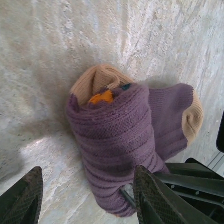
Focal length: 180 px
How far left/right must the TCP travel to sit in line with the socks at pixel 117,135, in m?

right: 0.014 m

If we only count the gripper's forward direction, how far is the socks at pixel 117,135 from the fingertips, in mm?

7 mm

